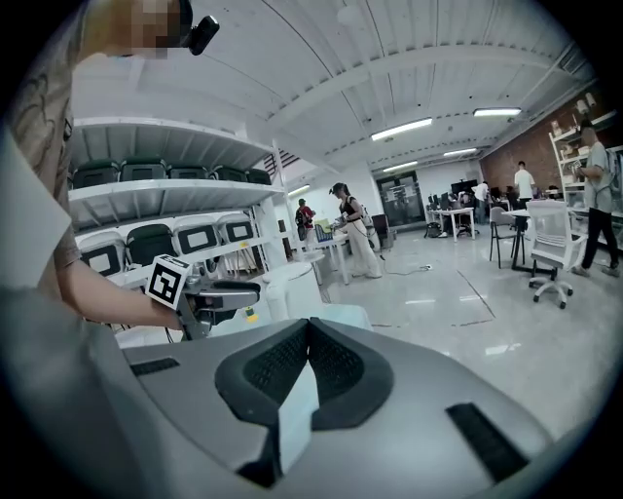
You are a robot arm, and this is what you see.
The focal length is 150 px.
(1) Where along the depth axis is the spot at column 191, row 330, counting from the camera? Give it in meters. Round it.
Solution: 0.20 meters or so.
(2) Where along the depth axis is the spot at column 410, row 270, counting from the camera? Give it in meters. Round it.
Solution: 2.19 meters or so.
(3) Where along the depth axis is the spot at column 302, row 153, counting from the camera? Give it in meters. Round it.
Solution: 2.97 meters or so.
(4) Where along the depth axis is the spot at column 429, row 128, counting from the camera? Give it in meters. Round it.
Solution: 2.54 meters or so.
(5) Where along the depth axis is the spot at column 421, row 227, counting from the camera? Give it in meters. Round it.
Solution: 4.83 meters or so.
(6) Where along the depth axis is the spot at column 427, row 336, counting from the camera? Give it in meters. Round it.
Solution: 0.90 meters or so.
